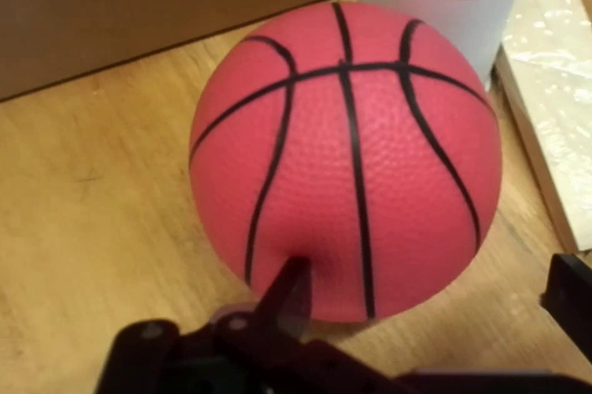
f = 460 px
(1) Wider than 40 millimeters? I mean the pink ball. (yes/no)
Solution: Yes
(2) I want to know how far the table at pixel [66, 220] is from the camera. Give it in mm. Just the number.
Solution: 226
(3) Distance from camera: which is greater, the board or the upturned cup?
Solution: board
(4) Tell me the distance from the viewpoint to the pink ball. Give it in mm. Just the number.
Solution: 134
